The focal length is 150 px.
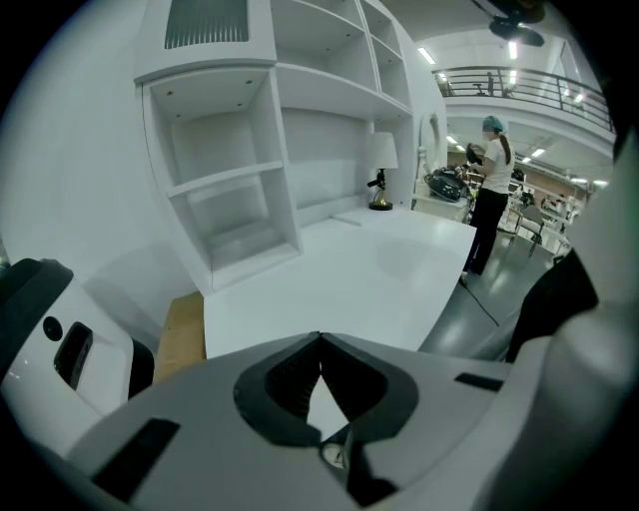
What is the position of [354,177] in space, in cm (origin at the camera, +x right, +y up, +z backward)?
(20.0, 46.7, -81.1)

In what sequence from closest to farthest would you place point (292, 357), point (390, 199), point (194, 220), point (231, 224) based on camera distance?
1. point (292, 357)
2. point (194, 220)
3. point (231, 224)
4. point (390, 199)

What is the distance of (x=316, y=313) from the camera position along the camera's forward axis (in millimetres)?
300

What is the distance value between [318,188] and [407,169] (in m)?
0.57

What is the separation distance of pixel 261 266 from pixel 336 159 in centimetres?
65.6

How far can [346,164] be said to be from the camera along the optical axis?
29.41 inches

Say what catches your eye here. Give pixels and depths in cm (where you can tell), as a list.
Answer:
- white countertop [369, 274]
- person [490, 190]
- wooden strip [182, 334]
- small lamp [380, 166]: 69.5 cm

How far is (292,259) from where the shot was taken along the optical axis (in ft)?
1.55

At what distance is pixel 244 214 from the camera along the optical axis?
541 mm

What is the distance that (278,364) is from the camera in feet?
0.20

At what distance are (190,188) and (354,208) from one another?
0.80 meters

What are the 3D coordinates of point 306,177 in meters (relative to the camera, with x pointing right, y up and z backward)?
(-0.067, 0.366, -0.643)

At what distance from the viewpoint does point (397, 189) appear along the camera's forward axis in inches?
33.56

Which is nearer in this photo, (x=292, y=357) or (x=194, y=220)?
(x=292, y=357)

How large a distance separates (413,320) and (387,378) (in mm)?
276

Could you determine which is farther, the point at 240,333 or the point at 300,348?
the point at 240,333

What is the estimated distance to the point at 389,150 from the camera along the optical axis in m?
0.65

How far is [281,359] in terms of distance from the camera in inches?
2.53
